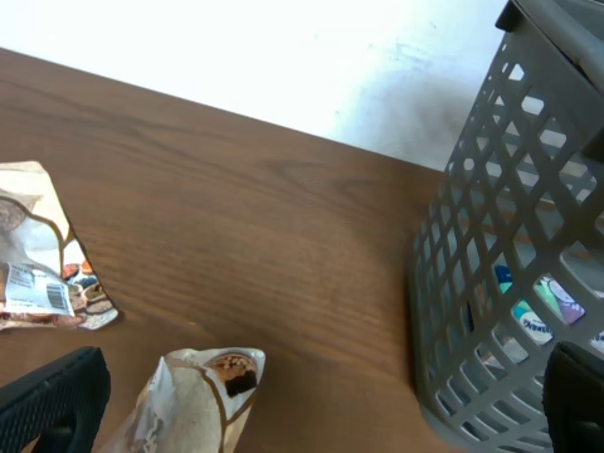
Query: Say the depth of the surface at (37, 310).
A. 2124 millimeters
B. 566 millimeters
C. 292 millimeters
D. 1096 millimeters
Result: C
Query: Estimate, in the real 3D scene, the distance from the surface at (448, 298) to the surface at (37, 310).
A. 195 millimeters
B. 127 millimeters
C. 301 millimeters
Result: C
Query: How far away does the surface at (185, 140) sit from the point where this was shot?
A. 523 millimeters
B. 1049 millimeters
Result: A
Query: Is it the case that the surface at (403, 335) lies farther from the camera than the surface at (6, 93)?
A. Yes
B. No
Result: B
